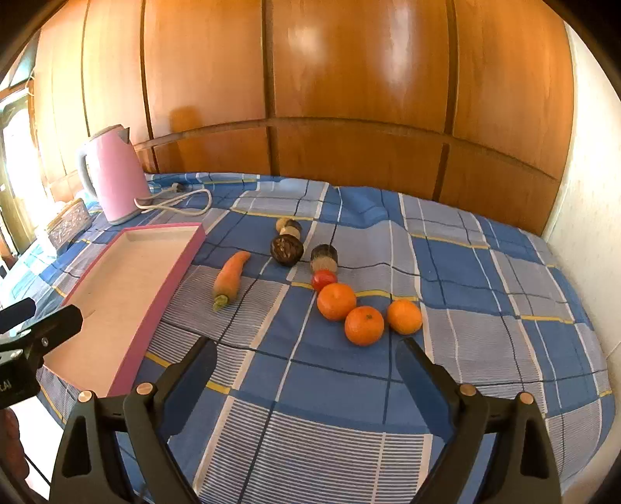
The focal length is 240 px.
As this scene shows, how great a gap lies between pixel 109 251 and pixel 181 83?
17.63 inches

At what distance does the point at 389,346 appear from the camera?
8.84 inches

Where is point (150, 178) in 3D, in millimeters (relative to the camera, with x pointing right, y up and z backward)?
(-469, 276, -573)

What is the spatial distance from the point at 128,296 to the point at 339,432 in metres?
0.314

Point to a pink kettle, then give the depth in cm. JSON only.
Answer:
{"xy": [112, 174], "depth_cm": 38.8}

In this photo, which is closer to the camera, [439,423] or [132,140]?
[439,423]

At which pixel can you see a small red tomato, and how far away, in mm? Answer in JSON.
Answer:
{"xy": [323, 279], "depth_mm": 278}

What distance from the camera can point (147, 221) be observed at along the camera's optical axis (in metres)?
0.440

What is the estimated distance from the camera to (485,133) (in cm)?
34.5

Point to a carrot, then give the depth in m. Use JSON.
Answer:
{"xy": [230, 278], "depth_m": 0.275}

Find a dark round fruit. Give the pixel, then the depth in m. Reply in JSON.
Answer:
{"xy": [287, 251], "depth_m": 0.314}

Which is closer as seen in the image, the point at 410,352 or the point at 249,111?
the point at 410,352

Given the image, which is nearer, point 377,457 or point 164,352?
point 377,457

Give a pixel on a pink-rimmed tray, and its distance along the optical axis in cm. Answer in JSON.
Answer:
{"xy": [170, 271], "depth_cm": 26.8}

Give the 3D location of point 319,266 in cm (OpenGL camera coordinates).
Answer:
(1.8, 0.5, -30.1)

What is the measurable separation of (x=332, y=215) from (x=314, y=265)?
153 millimetres

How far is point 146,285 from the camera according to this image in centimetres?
28.7

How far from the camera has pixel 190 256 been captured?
322mm

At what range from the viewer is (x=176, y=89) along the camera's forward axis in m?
0.414

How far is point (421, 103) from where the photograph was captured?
356 mm

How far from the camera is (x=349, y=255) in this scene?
1.124ft

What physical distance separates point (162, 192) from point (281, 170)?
32.9cm
